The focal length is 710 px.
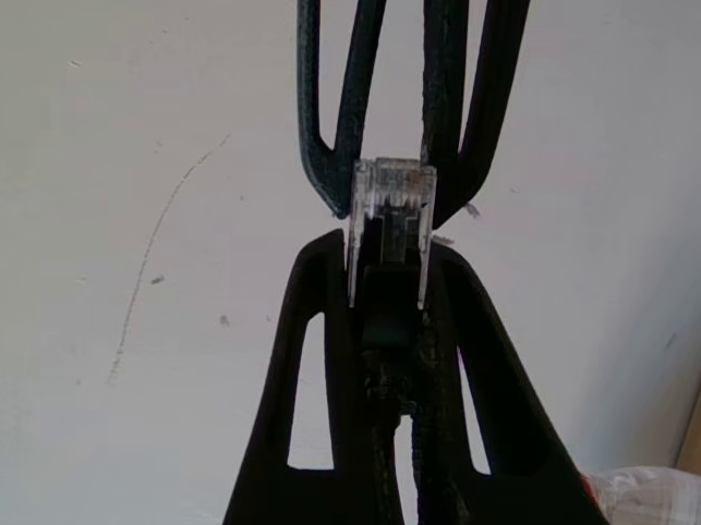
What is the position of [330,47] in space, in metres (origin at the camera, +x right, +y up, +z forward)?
(-0.013, 0.138, 0.457)

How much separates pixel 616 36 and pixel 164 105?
0.313 m

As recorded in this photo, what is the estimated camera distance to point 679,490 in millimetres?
287

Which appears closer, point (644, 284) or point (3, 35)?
point (3, 35)

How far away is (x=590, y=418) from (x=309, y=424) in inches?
7.48

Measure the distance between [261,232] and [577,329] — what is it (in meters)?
0.220

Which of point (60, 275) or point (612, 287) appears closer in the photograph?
point (60, 275)

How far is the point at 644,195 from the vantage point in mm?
499

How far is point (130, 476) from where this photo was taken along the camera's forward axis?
39.6 centimetres

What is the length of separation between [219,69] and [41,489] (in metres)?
0.266

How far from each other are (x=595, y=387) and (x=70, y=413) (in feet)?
1.096

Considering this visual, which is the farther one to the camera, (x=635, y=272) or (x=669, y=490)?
(x=635, y=272)

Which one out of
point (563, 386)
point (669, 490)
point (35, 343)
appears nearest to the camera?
point (669, 490)

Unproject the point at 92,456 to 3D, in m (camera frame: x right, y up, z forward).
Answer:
(-0.148, -0.111, 0.392)

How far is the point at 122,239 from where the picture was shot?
40.7 cm

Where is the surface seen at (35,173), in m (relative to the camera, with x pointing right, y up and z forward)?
(-0.181, 0.051, 0.397)

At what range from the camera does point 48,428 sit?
1.271 feet

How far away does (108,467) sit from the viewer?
394 millimetres

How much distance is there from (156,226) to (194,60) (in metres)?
0.103

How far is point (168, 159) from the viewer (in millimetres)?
417

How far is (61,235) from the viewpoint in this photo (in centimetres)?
39.8

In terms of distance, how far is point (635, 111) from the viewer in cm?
50.2

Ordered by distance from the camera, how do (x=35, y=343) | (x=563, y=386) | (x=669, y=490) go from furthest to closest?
(x=563, y=386) → (x=35, y=343) → (x=669, y=490)
